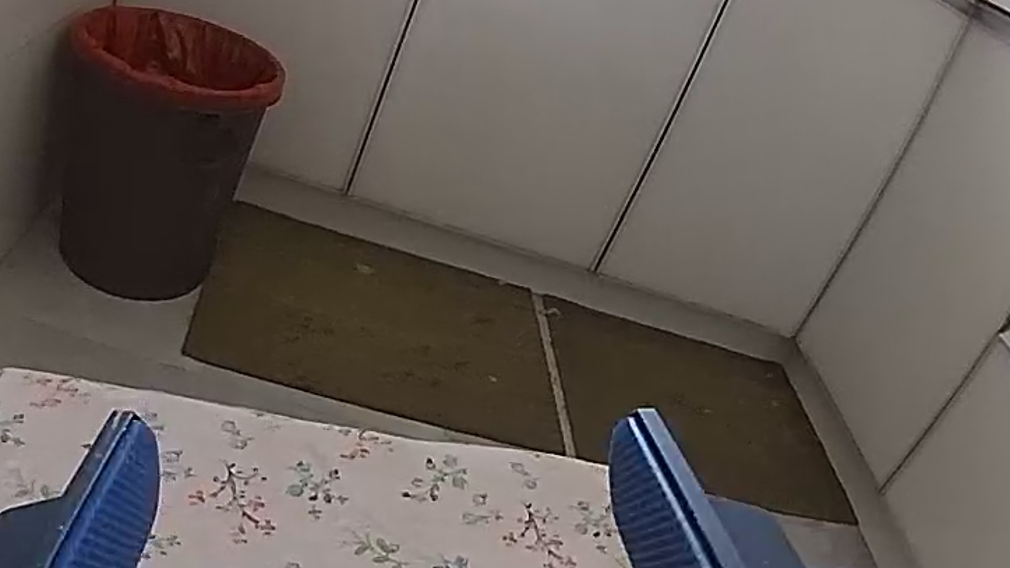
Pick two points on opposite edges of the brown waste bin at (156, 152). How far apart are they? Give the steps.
Real size ≈ 37.3 cm
Edges: (81, 281), (191, 15)
Size in pixels = √((191 − 81)² + (281 − 15)²) = 288 px
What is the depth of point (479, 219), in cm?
129.6
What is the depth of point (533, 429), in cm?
108.7
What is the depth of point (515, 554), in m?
0.522
